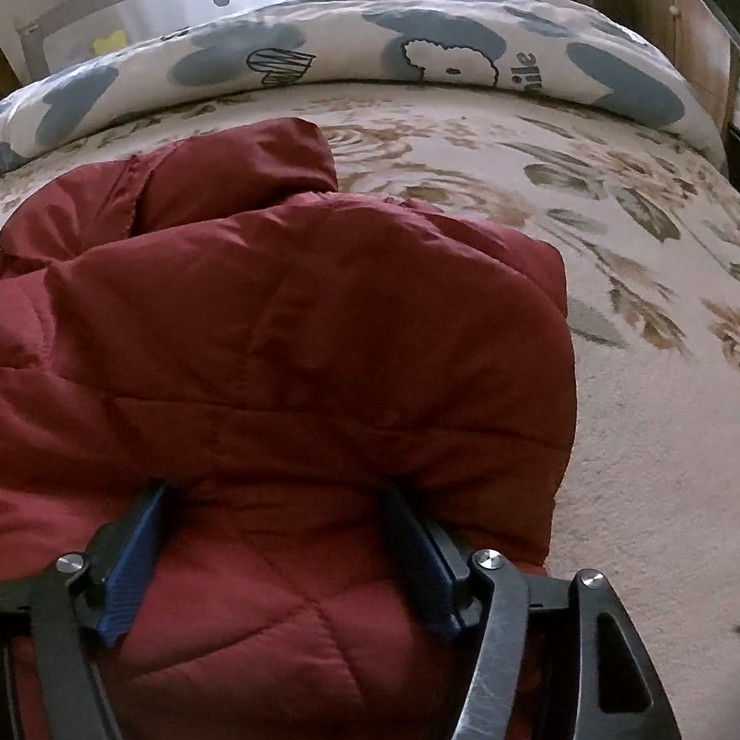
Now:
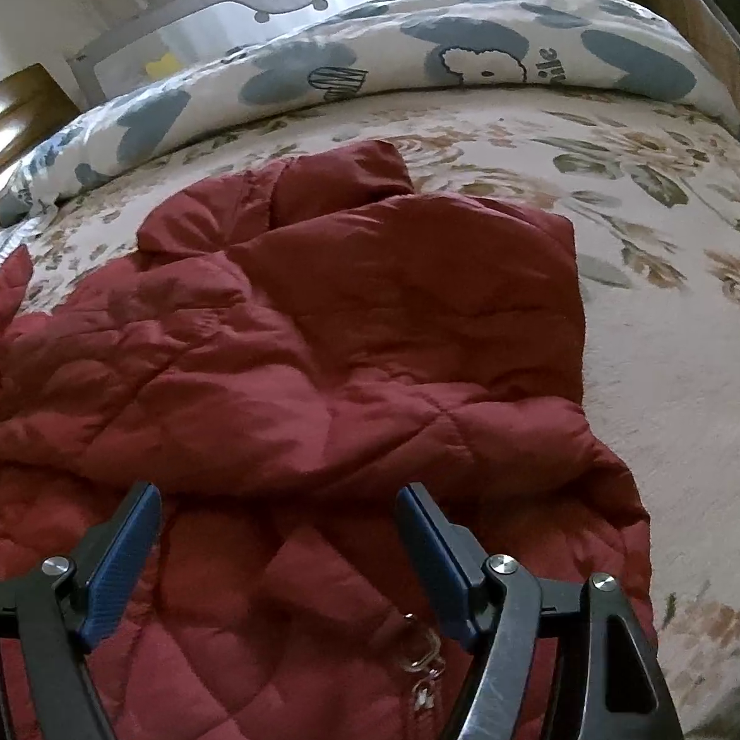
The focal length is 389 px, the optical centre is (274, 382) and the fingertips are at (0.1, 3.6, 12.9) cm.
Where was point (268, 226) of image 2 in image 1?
[128, 230]
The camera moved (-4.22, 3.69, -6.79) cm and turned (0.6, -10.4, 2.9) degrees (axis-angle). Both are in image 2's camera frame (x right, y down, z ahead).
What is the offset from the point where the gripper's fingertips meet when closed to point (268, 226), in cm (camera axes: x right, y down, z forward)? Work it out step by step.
In image 1: (128, 230)
Lens distortion: too large to triangulate
Depth by eye ≈ 27.2 cm
Right of the camera ≈ -0.5 cm
Down from the camera ≈ -11.6 cm
Offset = (right, down, depth) - fingertips = (-0.5, -11.6, 27.2) - (0.1, 3.6, 12.9) = (-0.6, -15.2, 14.3) cm
Would closing now pinch that exact spot? no
